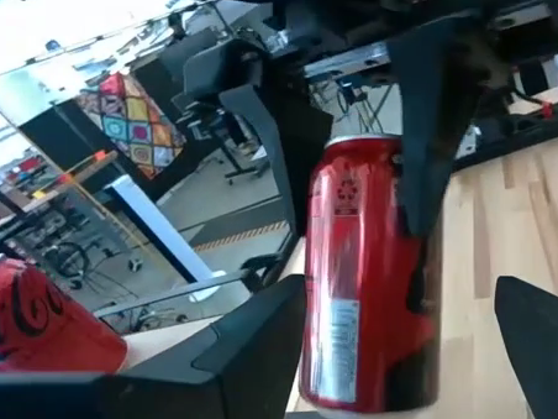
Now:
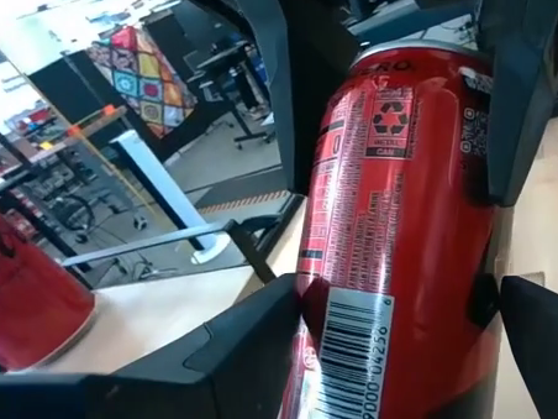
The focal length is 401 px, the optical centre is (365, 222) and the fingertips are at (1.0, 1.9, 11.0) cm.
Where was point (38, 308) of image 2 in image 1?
[82, 355]
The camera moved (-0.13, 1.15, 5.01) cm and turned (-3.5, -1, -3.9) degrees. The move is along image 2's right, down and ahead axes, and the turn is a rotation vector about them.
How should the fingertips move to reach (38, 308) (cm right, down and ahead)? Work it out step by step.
Same point in image 1: (82, 355)
Lens distortion: small
With the camera's turn undone = (82, 355) rotated by (3.5, 1, 3.9) degrees = (90, 308)
Disparity in x = 90 - 38 = 52 px
Pixels from centre = 90 - 365 = -275 px
Depth = (focal length · move right - pixels from centre · move ahead) / disparity = (401 · (-0.13) - (-275) · 5.01) / 52 = (-52.13 - (-1377.75)) / 52 = 1325.62 / 52 = 25.5 cm
Right of the camera ≈ -21.0 cm
Down from the camera ≈ 5.6 cm
Offset = (right, down, depth) - fingertips = (-21.0, 5.6, 25.5) - (1.0, 1.9, 11.0) = (-22.0, 3.7, 14.5) cm
Between the fingers? no
